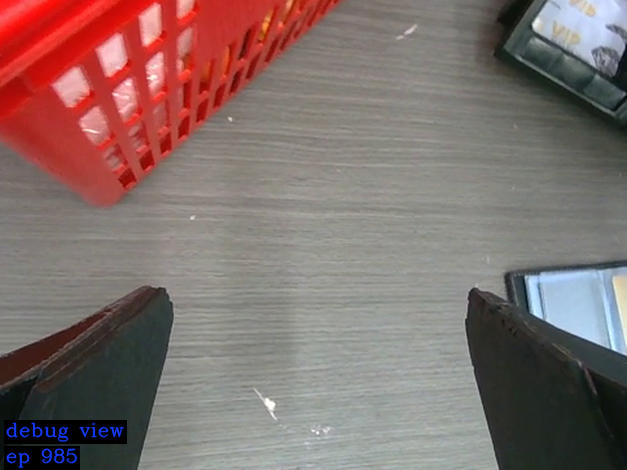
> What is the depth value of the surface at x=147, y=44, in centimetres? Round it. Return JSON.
{"answer_cm": 17}
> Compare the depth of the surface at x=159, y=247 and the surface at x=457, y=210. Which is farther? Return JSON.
{"answer": "surface at x=457, y=210"}
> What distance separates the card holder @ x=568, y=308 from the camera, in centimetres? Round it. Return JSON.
{"answer_cm": 36}
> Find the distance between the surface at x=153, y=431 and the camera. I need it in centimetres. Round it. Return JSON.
{"answer_cm": 30}
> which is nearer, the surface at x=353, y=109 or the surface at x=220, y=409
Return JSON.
{"answer": "surface at x=220, y=409"}
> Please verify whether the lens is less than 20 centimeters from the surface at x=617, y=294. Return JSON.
{"answer": false}
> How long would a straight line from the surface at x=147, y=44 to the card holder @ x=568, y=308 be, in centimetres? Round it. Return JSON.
{"answer_cm": 33}
